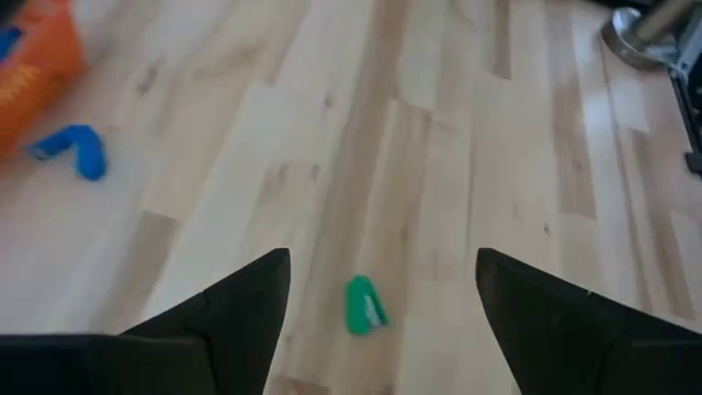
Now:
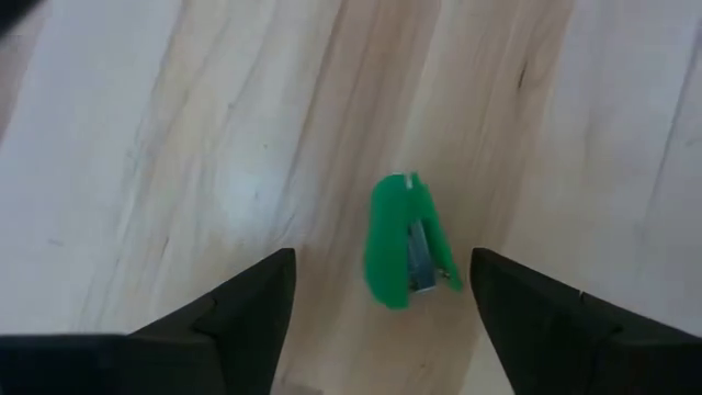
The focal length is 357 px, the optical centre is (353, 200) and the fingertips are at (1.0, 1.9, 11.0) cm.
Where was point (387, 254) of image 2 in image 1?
[357, 310]
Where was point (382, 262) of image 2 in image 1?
[355, 314]
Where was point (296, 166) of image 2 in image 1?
[310, 277]
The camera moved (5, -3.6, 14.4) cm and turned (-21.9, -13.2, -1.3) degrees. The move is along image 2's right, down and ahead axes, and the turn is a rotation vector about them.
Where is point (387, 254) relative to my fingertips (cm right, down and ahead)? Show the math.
Same point in image 1: (357, 310)
Lens distortion: small
Corrected for the turn = (357, 310) rotated by (21.9, 13.2, 1.3) degrees = (439, 172)
Shift in y = 172 - 254 = -82 px
Pixels from centre = 172 - 200 = -28 px
Depth = (focal length × move down - pixels from centre × move ahead) / shift = (357 × (-3.6) - (-28) × 14.4) / (-82) = (-1285.2 - (-403.2)) / (-82) = -882 / (-82) = 10.8 cm
Right of the camera = (x - centre x) × depth / focal length = (387 - 353) × 10.8 / 357 = 1.0 cm
Down from the camera = (y - centre y) × depth / focal length = (254 - 200) × 10.8 / 357 = 1.6 cm
From the fingertips = (right, down, depth) - fingertips = (1.0, 1.6, 10.8) - (1.0, 1.9, 11.0) = (0.0, -0.3, -0.2) cm
Would the fingertips close on that exact spot? yes
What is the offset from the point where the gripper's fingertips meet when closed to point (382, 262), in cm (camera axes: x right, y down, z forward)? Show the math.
Same point in image 1: (355, 314)
Lens distortion: small
Corrected for the turn = (355, 314) rotated by (21.9, 13.2, 1.3) degrees = (437, 175)
Shift in y = 175 - 262 = -87 px
Pixels from centre = 175 - 200 = -25 px
Depth = (focal length × move down - pixels from centre × move ahead) / shift = (357 × (-3.6) - (-25) × 14.4) / (-87) = (-1285.2 - (-360)) / (-87) = -925.2 / (-87) = 10.6 cm
Right of the camera = (x - centre x) × depth / focal length = (382 - 353) × 10.6 / 357 = 0.9 cm
Down from the camera = (y - centre y) × depth / focal length = (262 - 200) × 10.6 / 357 = 1.8 cm
From the fingertips = (right, down, depth) - fingertips = (0.9, 1.8, 10.6) - (1.0, 1.9, 11.0) = (-0.1, -0.1, -0.4) cm
Would the fingertips close on that exact spot? yes
